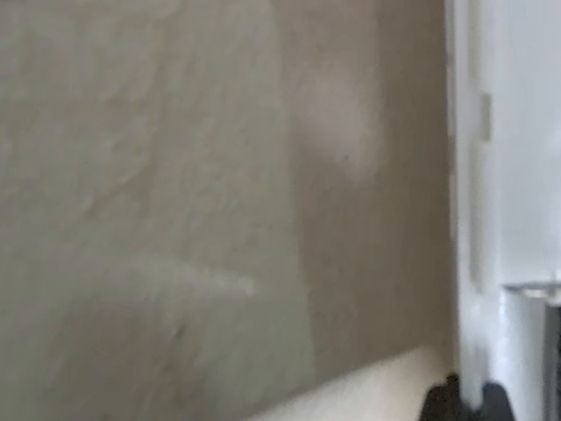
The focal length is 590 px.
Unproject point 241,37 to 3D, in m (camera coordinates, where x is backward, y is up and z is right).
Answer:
(-0.079, 0.021, -0.005)

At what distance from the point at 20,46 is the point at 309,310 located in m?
0.05

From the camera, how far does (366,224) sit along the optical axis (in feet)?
0.32

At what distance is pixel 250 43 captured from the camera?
79 millimetres

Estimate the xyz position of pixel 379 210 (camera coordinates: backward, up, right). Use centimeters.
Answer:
(-9.7, 0.0, 1.6)

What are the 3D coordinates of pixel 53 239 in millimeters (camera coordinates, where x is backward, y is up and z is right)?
(-84, -2, -25)

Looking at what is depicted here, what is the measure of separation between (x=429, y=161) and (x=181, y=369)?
0.149 feet

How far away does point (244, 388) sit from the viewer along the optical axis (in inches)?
4.04

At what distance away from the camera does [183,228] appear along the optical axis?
88 mm

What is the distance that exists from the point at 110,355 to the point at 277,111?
3.7 cm

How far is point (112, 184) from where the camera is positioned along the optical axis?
0.08 metres

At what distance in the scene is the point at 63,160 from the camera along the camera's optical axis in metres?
0.08

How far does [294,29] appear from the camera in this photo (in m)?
0.08

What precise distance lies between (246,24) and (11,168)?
1.16 inches

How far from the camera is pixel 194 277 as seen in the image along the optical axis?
0.09 m

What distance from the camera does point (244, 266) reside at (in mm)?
93
